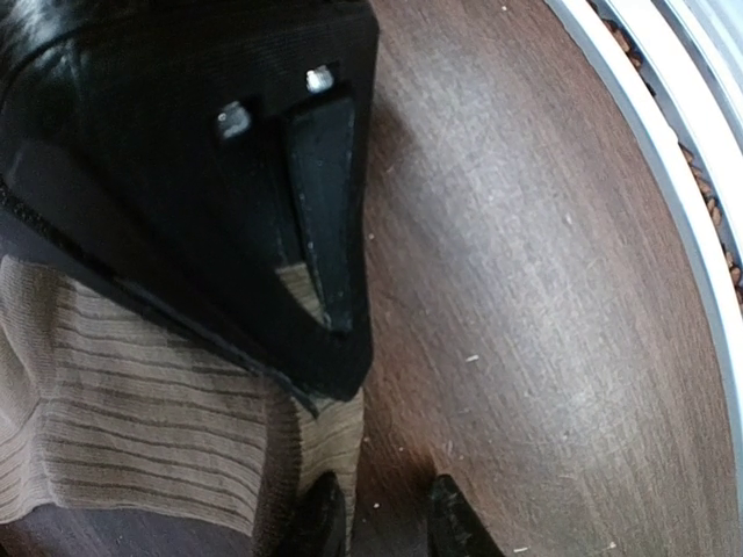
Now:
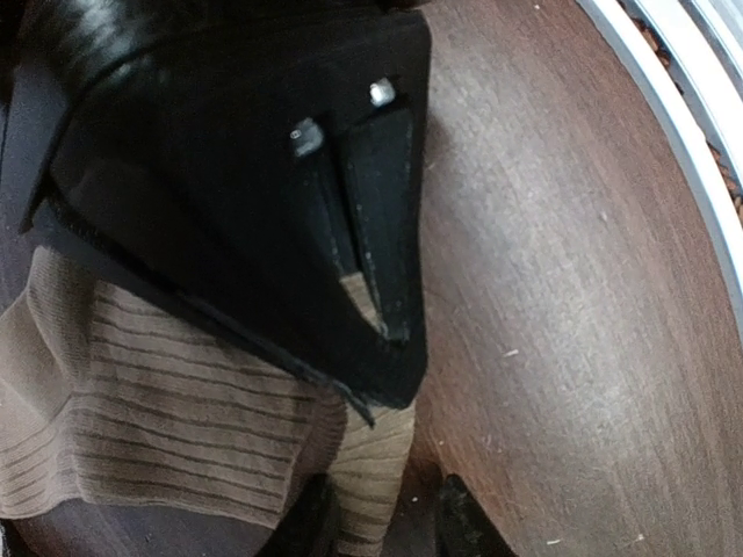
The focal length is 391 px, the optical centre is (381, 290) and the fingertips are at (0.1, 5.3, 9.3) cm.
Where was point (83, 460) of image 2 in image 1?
[53, 465]
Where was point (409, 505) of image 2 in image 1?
[370, 512]
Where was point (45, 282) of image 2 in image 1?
[11, 291]
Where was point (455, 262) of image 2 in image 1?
[413, 266]
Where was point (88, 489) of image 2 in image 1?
[60, 493]
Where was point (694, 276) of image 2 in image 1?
[664, 280]
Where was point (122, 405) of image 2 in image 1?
[86, 410]
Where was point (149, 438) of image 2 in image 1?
[114, 441]
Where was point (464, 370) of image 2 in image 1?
[423, 376]
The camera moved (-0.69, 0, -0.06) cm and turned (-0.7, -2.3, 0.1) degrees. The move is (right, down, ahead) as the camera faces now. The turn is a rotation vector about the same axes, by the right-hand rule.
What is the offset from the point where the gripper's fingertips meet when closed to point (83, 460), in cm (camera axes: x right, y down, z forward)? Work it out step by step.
Match in image 1: (53, 465)
Lens distortion: too large to triangulate
Depth by eye ≈ 9.1 cm
Right of the camera ≈ -9.4 cm
Down from the camera ≈ 5.4 cm
Offset = (right, down, depth) − fingertips = (-9.4, 5.4, 9.1) − (0.1, 5.3, 9.3) = (-9.5, 0.1, -0.2) cm
If I closed now, would that point be between the fingertips? no
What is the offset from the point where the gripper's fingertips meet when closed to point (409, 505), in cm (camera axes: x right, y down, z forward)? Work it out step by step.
Match in image 1: (370, 512)
Lens distortion: too large to triangulate
Depth by eye ≈ 10.0 cm
Right of the camera ≈ 0.8 cm
Down from the camera ≈ 6.1 cm
Offset = (right, down, depth) − fingertips = (0.8, 6.1, 10.0) − (0.1, 5.3, 9.3) = (0.7, 0.8, 0.7) cm
If I closed now, would that point be between the fingertips? maybe
